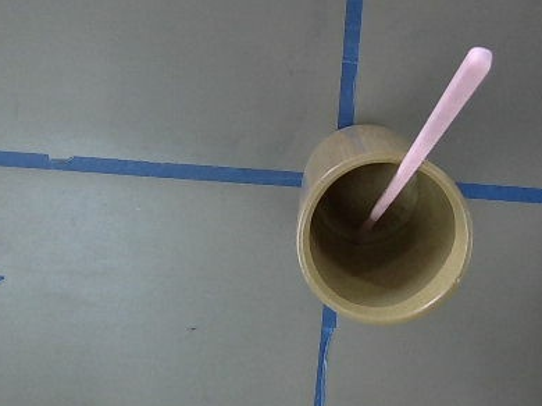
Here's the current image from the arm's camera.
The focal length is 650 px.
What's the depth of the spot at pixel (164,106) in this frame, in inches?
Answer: 16.3
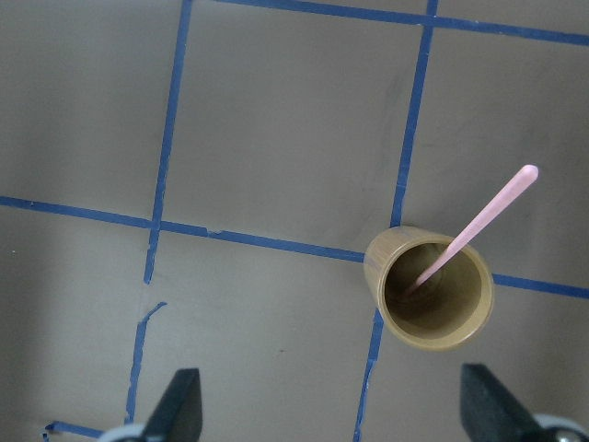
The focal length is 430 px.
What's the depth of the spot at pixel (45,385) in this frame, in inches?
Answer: 18.6
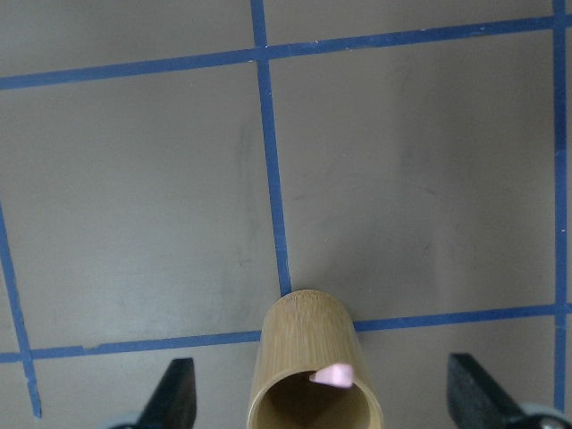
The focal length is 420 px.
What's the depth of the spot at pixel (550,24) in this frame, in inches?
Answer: 12.6
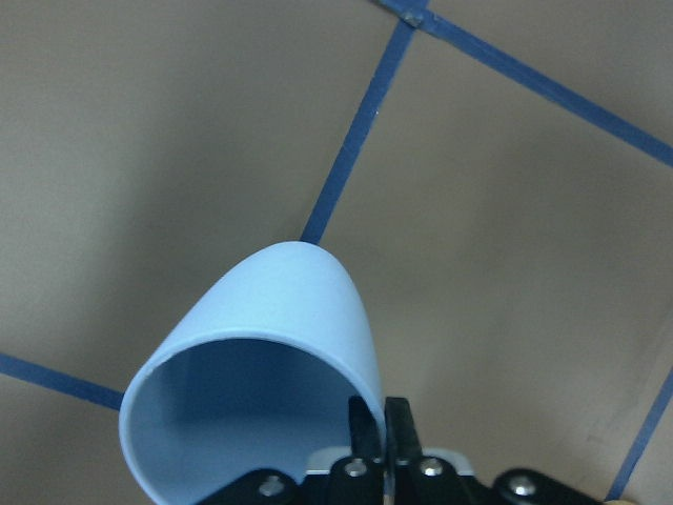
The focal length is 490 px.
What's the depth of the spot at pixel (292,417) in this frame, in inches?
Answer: 8.0
